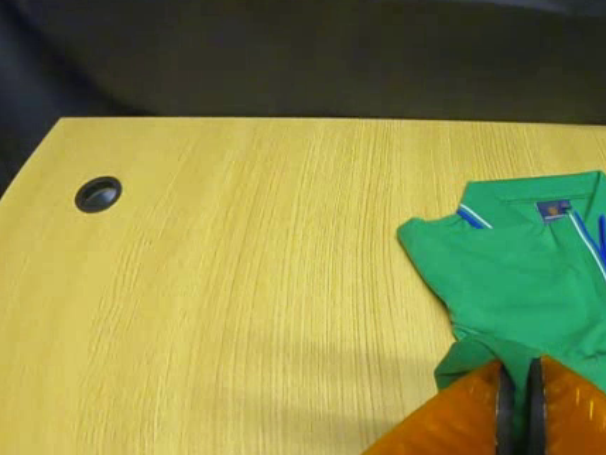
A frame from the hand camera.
(1) Q: distance between the spot at pixel (588, 338) and the spot at pixel (233, 387), in m?
Solution: about 0.221m
(2) Q: distance between the spot at pixel (254, 390) and the spot at pixel (321, 297), in m?
Solution: about 0.081m
(3) Q: distance between the spot at pixel (209, 361) and the spot at pixel (582, 284), in m?
Solution: about 0.249m
(4) Please report the distance between the lens and the spot at pixel (588, 338). Answer in m.
Solution: about 0.225m
(5) depth of the spot at pixel (254, 390)
Answer in m.
Solution: about 0.265m
